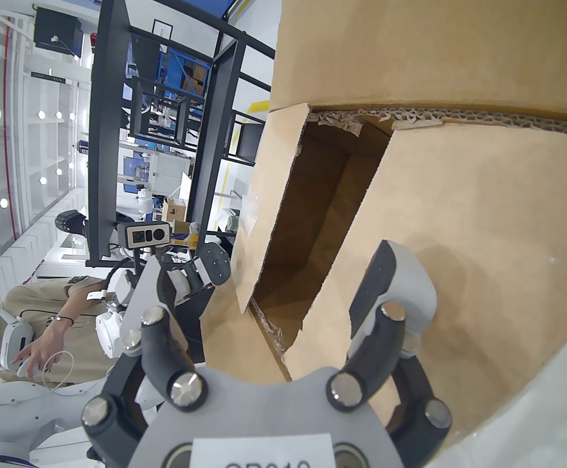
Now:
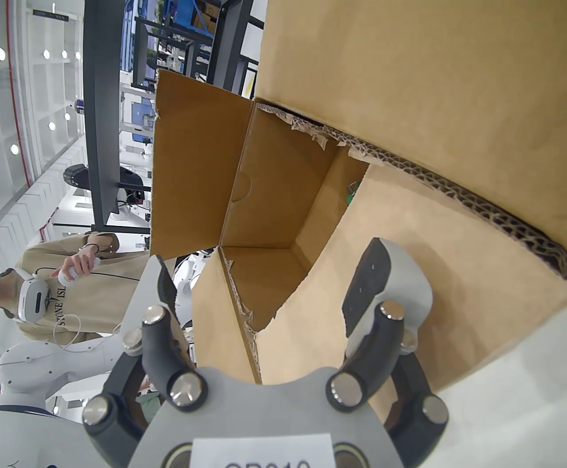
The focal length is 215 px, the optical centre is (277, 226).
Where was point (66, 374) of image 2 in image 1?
[54, 422]
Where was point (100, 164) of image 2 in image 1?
[100, 202]
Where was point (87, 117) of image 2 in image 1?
[90, 157]
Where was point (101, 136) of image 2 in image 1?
[102, 174]
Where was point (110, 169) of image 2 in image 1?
[108, 209]
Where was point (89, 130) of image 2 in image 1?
[91, 169]
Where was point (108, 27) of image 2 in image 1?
[114, 78]
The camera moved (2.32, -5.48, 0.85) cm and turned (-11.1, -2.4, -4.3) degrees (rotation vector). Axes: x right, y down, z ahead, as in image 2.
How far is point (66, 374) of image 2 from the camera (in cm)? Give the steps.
Same point in image 1: (54, 422)
Lens distortion: too large to triangulate
Depth: about 43.1 cm
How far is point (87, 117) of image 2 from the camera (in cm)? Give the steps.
Same point in image 1: (90, 157)
Lens distortion: too large to triangulate
Depth: about 51.6 cm
